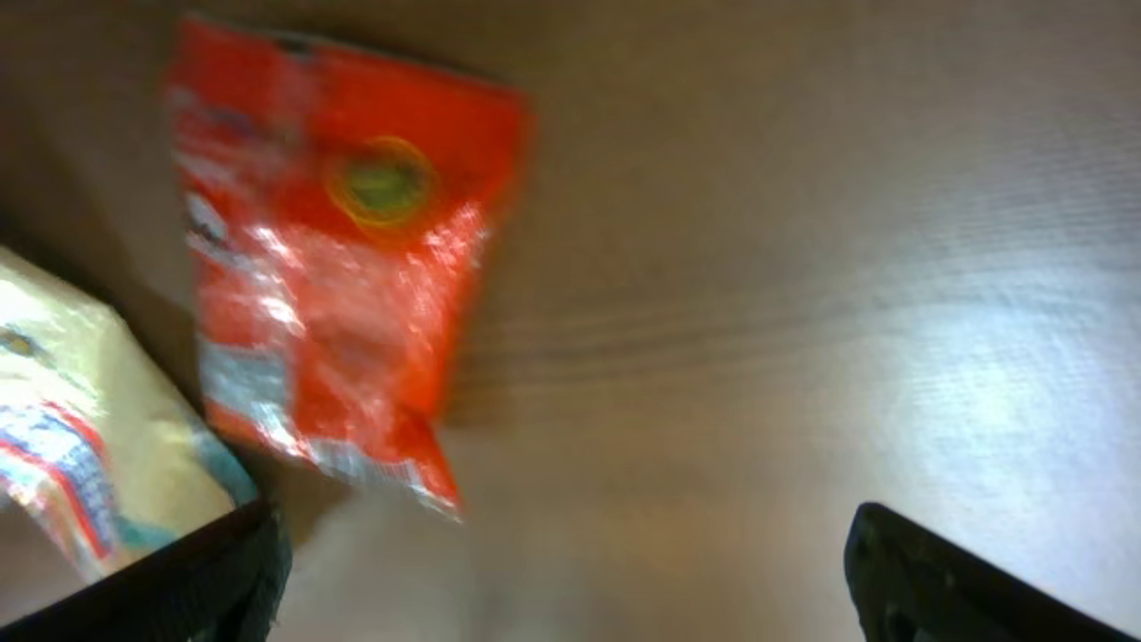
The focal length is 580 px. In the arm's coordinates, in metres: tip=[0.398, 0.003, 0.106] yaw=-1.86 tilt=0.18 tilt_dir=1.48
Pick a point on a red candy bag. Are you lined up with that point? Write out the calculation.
Red candy bag: pixel (346, 145)
Where the gripper would land: (628, 273)
Error right in the image ≈ -0.082 m
Error up in the image ≈ 0.043 m
Image right, in the arm's axes = (cos(yaw), sin(yaw)) = (cos(-1.86), sin(-1.86)) = (-0.285, -0.958)
Image up, in the arm's axes = (-sin(yaw), cos(yaw)) = (0.958, -0.285)
Move = error right * image right + error up * image up = -0.082 * (-0.285, -0.958) + 0.043 * (0.958, -0.285) = (0.065, 0.066) m
New position = tip + move = (0.398, 0.003) + (0.065, 0.066) = (0.463, 0.069) m
Distance to move = sqrt(0.065^2 + 0.066^2) = 0.093 m
Lined up (within 0.02 m)? 0.093 >= 0.02, so no
